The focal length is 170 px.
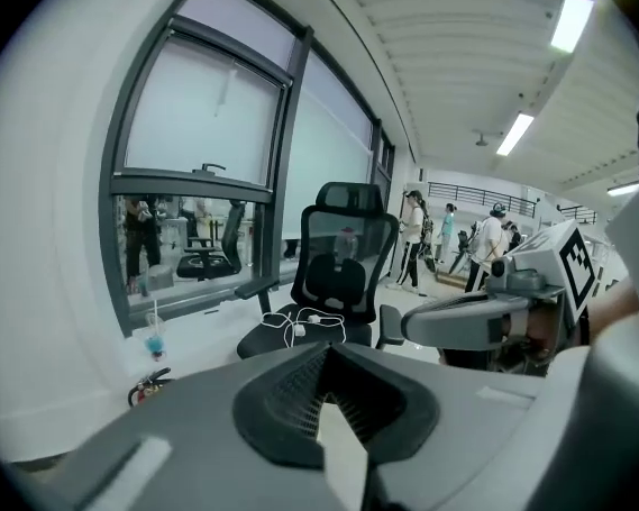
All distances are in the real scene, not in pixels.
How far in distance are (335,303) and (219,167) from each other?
37.99 inches

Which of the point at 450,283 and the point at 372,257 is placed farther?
the point at 450,283

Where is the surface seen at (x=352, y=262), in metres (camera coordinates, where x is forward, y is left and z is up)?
(0.844, -0.165, -0.034)

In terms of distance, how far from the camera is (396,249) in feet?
10.37

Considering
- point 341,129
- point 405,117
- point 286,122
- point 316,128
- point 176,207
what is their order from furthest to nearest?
1. point 405,117
2. point 341,129
3. point 316,128
4. point 286,122
5. point 176,207

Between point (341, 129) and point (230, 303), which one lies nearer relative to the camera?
point (230, 303)

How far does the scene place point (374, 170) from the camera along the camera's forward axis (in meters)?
2.33

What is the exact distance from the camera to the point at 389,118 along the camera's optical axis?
6.825ft

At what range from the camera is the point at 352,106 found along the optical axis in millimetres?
1672

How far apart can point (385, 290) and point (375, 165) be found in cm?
195.8

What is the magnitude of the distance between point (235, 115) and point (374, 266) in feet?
3.71

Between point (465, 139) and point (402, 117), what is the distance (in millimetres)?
1468

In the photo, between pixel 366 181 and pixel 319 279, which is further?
pixel 366 181

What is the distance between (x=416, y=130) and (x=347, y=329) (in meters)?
3.71

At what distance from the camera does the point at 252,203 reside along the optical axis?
1069 mm

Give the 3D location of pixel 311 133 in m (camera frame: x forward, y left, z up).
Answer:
(1.272, 0.074, 1.045)

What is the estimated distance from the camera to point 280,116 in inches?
36.77

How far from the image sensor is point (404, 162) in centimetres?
287.6

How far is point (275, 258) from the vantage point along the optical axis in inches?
45.18

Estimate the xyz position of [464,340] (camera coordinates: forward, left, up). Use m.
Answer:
(0.090, -0.105, -0.061)

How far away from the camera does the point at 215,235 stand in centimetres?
93.9

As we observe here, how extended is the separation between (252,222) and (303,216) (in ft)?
1.33

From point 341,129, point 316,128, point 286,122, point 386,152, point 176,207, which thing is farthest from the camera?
point 386,152
